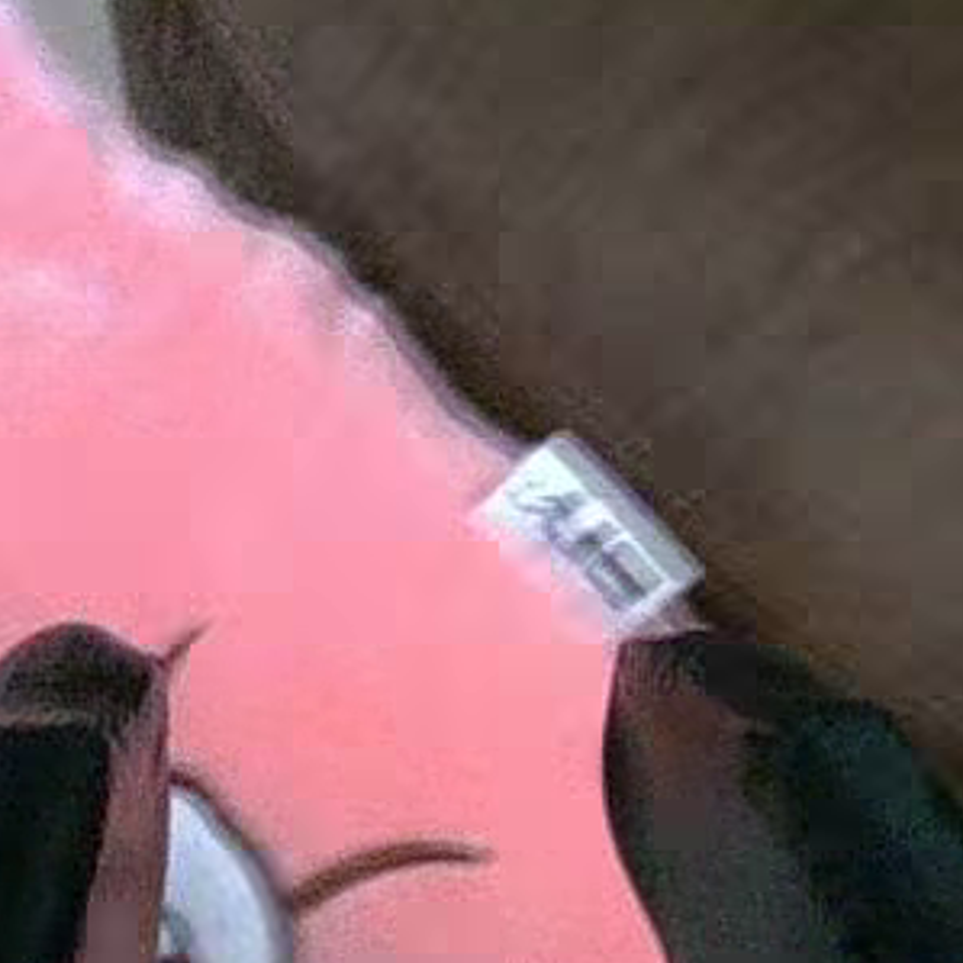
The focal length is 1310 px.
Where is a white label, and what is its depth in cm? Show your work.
Pixel: (584, 526)
Edge pixels: (515, 471), (663, 610)
Size in the image = √((663 − 515)² + (610 − 471)²) = 203 px
Real size ≈ 3.1 cm
Depth = focal length × real size ÷ size in the image = 1310 × 3.1 ÷ 203 = 20.0 cm
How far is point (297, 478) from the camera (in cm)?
20.8
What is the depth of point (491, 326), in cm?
22.6
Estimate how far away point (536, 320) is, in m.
0.219
